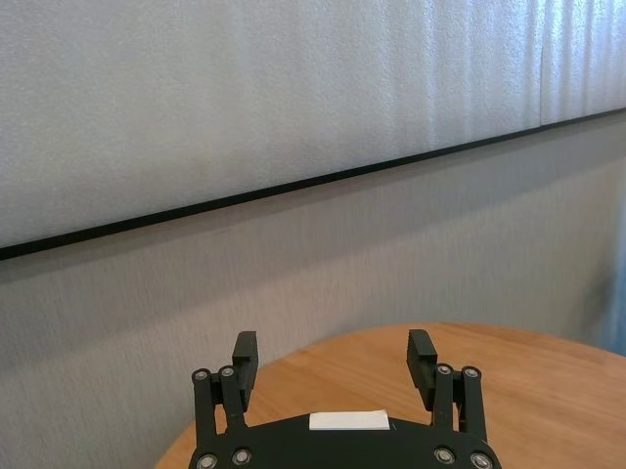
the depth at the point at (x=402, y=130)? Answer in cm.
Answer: Maybe 57.3 centimeters.
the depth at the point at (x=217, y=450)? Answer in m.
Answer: 0.100 meters.
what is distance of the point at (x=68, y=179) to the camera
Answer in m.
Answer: The camera is 0.368 meters from the point at (x=68, y=179).
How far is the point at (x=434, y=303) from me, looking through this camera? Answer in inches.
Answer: Somewhere near 28.3 inches.
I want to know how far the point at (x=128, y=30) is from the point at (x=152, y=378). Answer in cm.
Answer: Just about 38.5 centimeters.
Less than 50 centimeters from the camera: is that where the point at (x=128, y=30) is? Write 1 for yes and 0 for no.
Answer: 1
